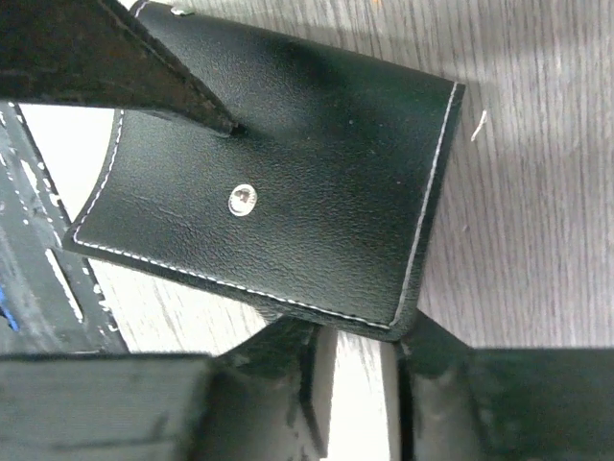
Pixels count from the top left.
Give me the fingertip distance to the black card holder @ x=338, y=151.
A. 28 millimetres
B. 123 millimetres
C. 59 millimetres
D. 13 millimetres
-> C. 59 millimetres
